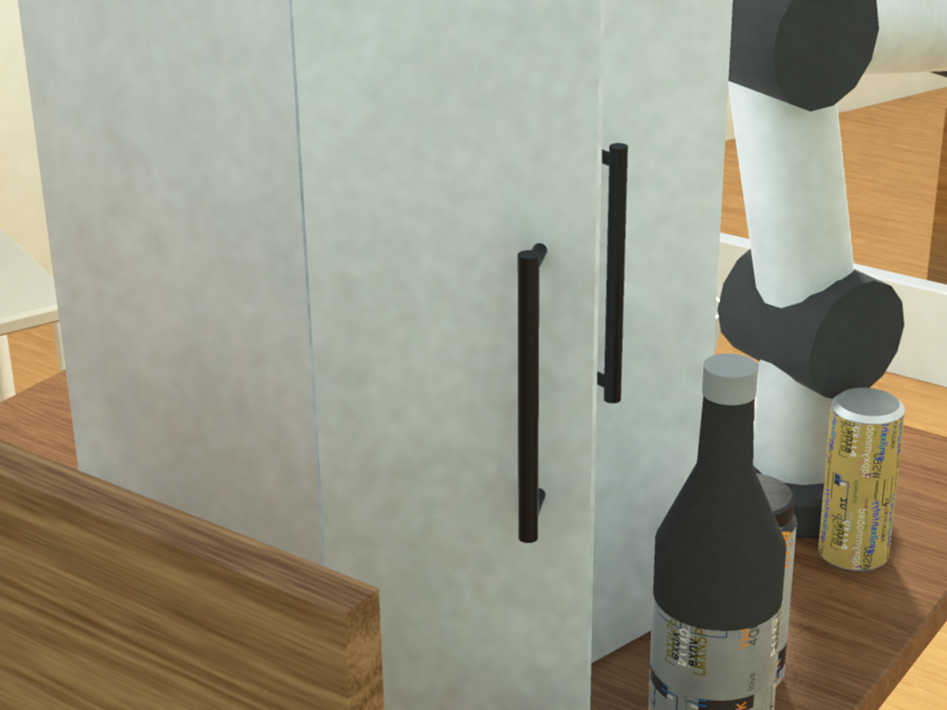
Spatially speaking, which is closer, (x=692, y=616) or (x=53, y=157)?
(x=692, y=616)

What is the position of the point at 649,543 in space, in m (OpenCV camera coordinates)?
(0.123, 0.132, 1.213)

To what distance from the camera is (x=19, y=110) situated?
371.4cm

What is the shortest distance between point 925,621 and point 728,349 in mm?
2433

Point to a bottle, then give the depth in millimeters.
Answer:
(719,564), 981 millimeters

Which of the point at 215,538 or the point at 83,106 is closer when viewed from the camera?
the point at 215,538

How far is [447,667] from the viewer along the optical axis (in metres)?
1.031

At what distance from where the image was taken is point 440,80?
2.860ft

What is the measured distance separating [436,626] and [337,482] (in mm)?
107

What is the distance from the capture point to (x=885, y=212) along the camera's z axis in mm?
4366

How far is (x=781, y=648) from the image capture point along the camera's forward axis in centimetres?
117.1

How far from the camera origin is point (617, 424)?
3.759ft

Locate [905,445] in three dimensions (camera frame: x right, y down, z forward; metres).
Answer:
(0.370, 0.077, 1.493)

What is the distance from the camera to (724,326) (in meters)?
1.363

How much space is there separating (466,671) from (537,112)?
0.350m

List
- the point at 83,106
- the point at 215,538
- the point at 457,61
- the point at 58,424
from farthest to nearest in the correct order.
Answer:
the point at 58,424 → the point at 83,106 → the point at 457,61 → the point at 215,538

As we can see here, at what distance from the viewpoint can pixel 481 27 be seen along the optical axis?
855 mm

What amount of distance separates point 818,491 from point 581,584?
1.406ft
